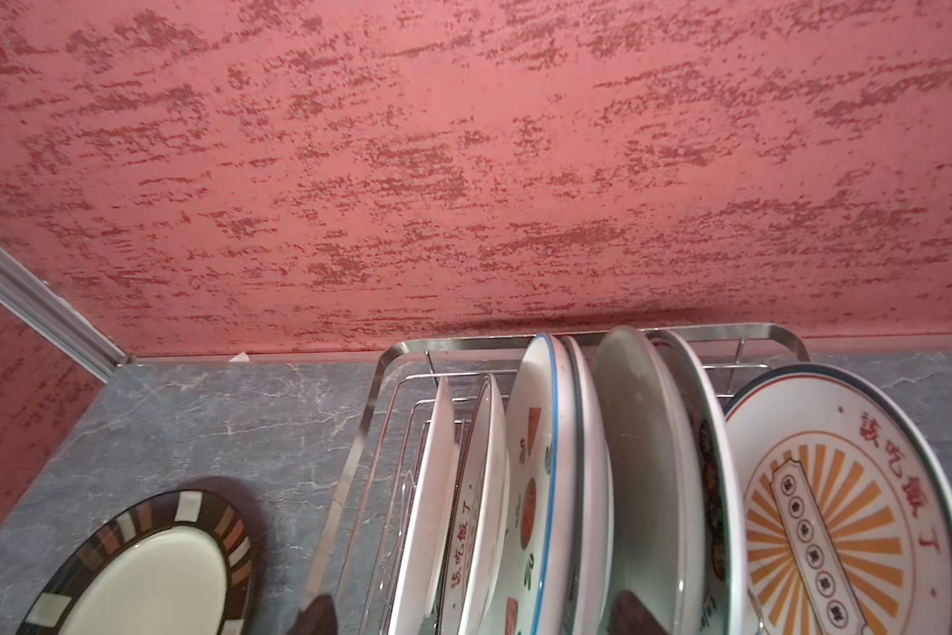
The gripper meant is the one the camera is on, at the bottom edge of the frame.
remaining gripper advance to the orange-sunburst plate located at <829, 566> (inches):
3.6
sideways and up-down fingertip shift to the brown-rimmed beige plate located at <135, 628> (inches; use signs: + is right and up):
-11.1, -10.1
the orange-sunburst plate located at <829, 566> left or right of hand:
right
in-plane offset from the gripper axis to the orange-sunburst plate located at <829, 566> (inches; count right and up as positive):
7.0, -3.4
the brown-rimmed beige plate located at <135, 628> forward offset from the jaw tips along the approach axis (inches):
6.9
